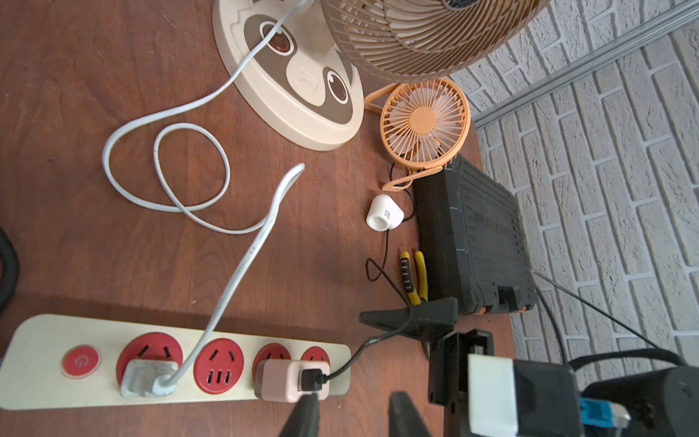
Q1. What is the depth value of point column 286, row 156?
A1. 33.9 cm.

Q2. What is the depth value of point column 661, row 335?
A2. 55.2 cm.

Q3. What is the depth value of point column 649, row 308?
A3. 57.2 cm.

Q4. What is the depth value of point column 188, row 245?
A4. 24.4 cm.

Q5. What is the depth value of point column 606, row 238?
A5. 64.1 cm.

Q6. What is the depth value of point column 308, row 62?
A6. 35.8 cm.

